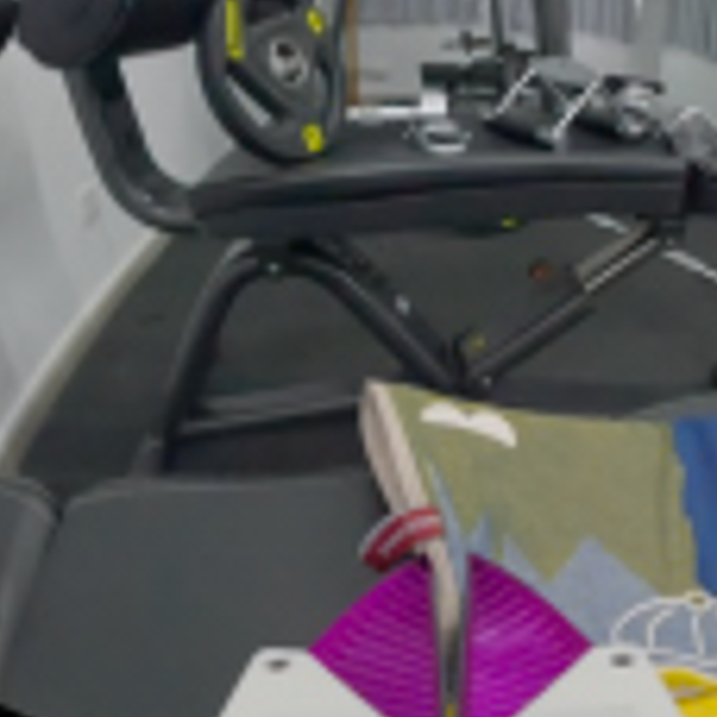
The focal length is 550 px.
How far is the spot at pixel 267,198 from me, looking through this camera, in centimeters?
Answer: Roughly 62.1 cm.
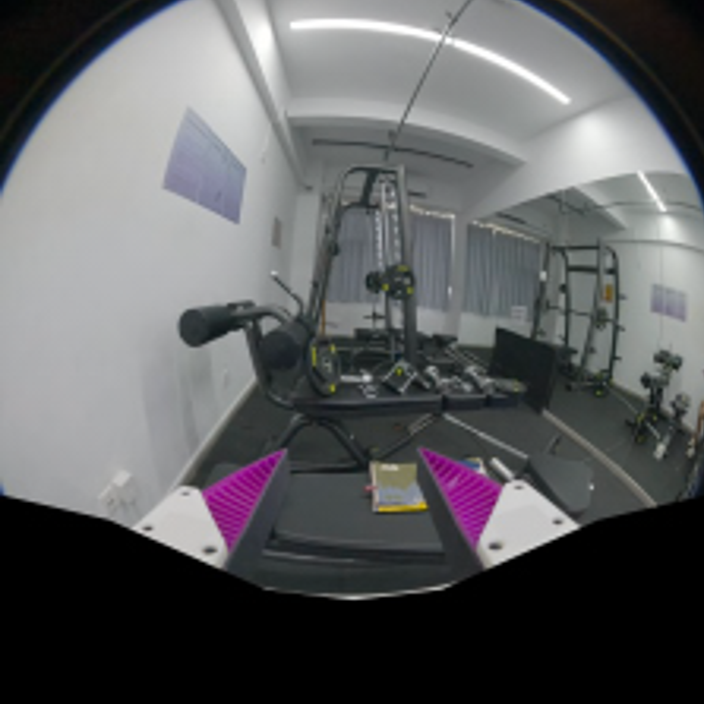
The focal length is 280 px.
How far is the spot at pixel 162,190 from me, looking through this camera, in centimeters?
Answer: Roughly 77.9 cm.
